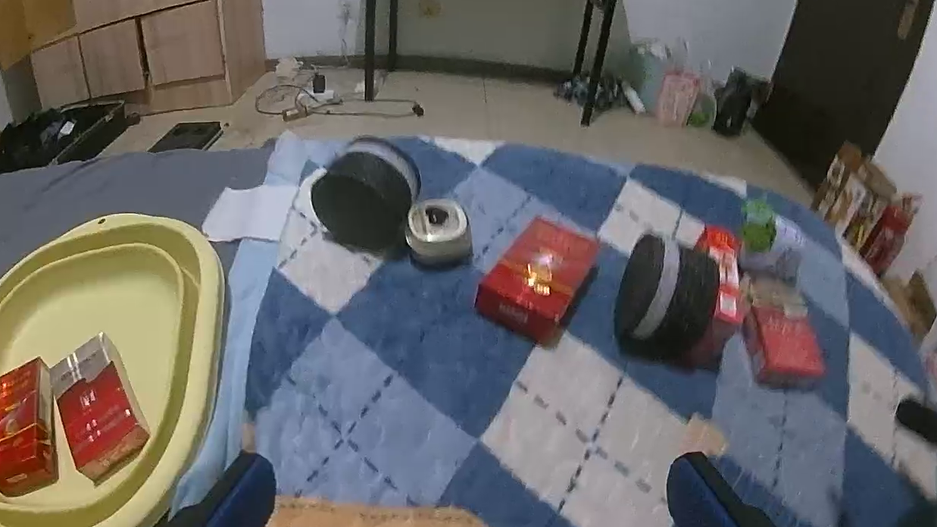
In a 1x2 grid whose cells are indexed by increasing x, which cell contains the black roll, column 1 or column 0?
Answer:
Column 1.
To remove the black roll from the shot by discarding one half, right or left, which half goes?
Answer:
Right.
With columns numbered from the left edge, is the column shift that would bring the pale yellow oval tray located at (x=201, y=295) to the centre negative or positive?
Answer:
Positive.
